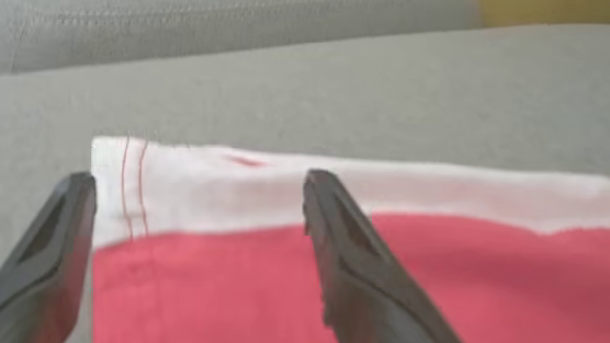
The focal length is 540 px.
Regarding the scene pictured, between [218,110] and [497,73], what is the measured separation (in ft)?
0.614

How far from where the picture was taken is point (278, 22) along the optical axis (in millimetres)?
475

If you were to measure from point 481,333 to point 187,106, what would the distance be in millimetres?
146

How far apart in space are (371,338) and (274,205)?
0.296 feet

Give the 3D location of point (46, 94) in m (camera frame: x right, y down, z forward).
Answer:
(-0.116, -0.034, 0.225)

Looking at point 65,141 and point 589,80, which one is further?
point 589,80

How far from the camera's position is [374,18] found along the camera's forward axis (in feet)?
1.764

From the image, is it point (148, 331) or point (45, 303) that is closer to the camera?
point (45, 303)

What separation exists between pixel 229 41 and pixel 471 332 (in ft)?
1.122

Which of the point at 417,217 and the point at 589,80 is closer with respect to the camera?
the point at 417,217

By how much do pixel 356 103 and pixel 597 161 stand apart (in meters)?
0.114

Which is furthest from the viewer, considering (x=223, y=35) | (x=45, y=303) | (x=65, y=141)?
(x=223, y=35)

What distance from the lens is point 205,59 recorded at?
290 millimetres

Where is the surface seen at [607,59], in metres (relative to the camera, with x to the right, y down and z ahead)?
(0.215, -0.081, 0.425)

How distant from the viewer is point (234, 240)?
0.161 m

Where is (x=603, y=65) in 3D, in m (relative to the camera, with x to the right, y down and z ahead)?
(0.206, -0.075, 0.412)

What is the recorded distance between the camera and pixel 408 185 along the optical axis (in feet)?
0.606

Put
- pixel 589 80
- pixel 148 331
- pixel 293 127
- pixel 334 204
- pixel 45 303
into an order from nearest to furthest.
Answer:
pixel 45 303
pixel 334 204
pixel 148 331
pixel 293 127
pixel 589 80

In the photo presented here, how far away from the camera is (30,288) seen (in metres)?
0.072

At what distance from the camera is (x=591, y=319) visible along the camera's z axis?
173mm

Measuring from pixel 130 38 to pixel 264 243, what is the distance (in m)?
0.288

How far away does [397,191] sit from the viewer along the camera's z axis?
18.4 cm

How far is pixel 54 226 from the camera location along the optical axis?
0.085 metres
